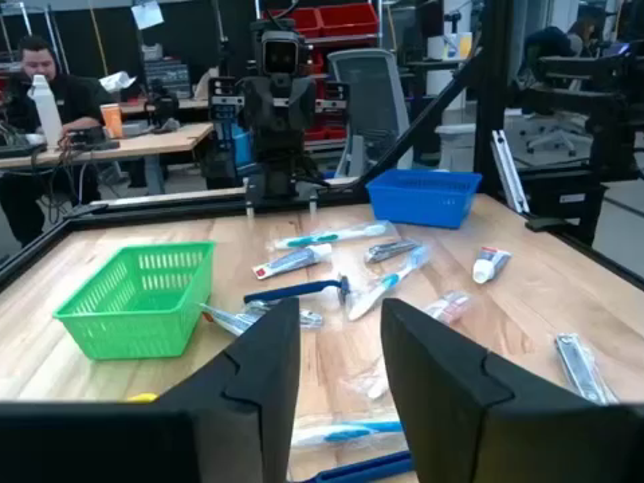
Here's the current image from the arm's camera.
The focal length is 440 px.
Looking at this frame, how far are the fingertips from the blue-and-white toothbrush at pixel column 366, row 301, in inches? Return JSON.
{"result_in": 13.9}
